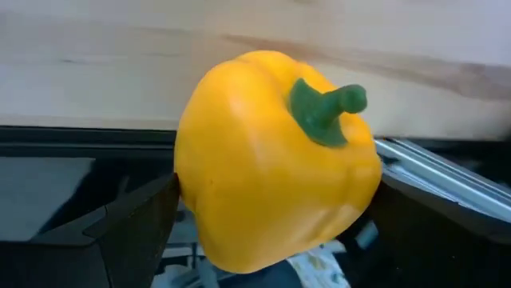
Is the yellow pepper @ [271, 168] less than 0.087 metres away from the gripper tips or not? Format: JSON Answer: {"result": true}
